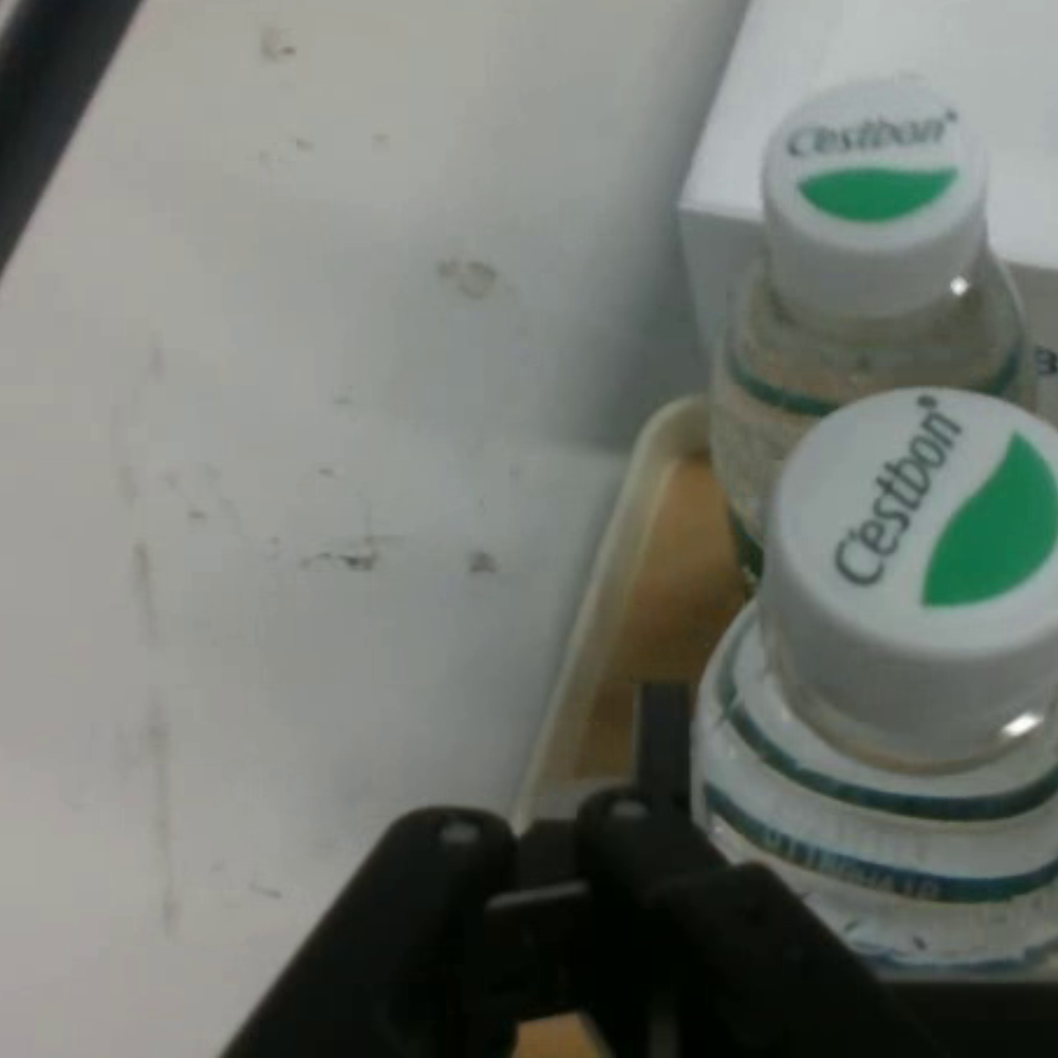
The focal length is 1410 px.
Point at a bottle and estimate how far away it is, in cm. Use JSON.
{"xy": [879, 288], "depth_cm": 19.8}
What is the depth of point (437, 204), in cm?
44.3
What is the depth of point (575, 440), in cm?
40.0
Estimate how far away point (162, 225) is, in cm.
45.6
